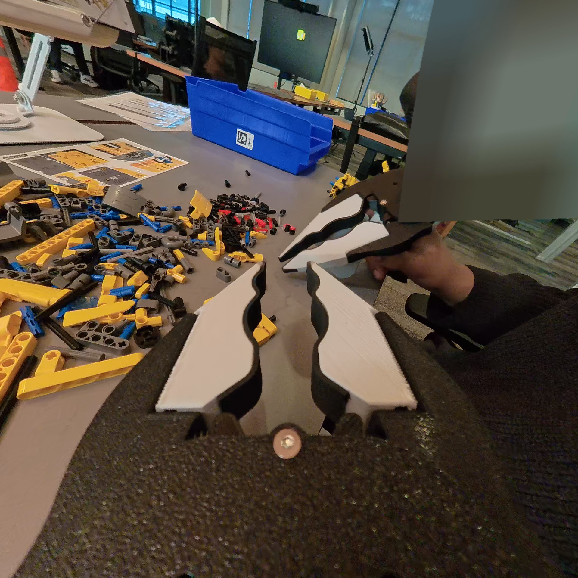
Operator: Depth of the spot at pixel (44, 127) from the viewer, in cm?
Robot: About 37.0 cm.
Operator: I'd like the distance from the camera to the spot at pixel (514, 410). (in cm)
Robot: About 15.8 cm.
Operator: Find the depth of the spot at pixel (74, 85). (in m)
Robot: About 3.246 m.
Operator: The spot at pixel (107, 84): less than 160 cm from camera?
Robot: No.
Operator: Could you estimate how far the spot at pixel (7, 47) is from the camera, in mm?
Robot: About 2812 mm.
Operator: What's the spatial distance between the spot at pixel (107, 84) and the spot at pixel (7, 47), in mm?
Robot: About 945 mm.
